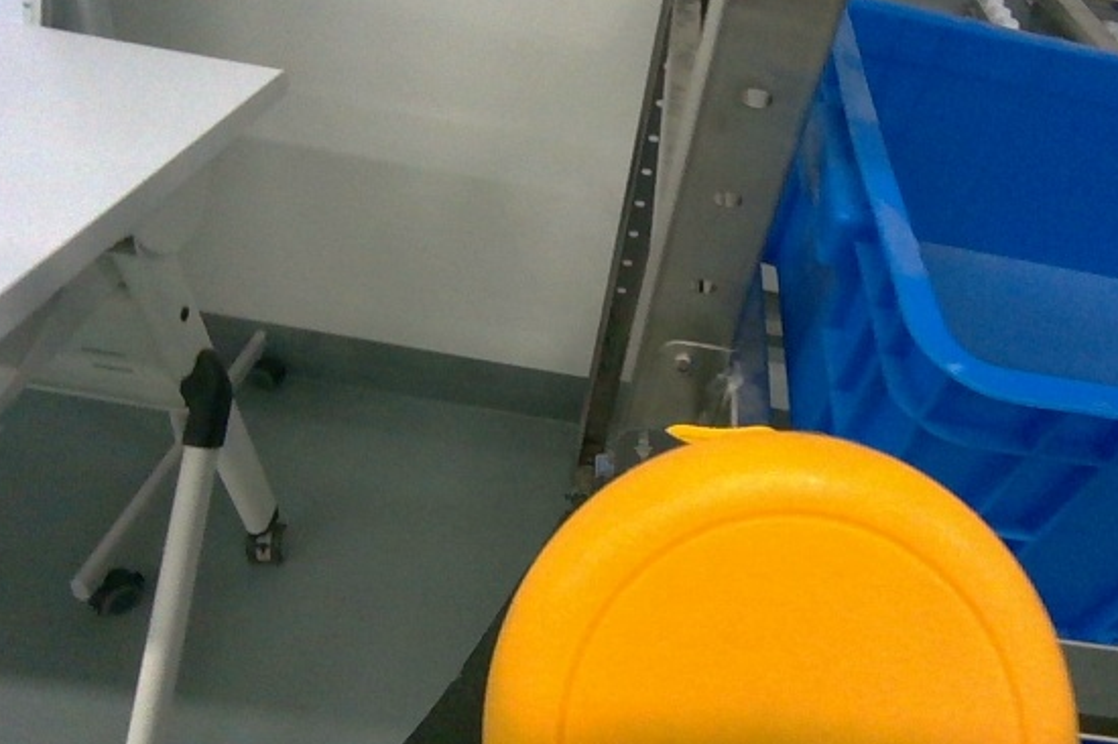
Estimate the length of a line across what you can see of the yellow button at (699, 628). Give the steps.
True size ≈ 4.3 cm
Edges: (505, 628), (1051, 628)
Size in pixels = 1051 − 505 = 546 px
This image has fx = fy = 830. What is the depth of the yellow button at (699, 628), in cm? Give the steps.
Distance from the camera = focal length × true size / size in pixels = 830 × 4.3 / 546 = 6.5 cm
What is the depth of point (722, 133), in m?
0.358
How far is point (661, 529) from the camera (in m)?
0.066
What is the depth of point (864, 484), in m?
0.065
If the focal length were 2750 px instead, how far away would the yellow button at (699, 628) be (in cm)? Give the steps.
Distance from the camera = focal length × true size / size in pixels = 2750 × 4.3 / 546 = 21.7 cm
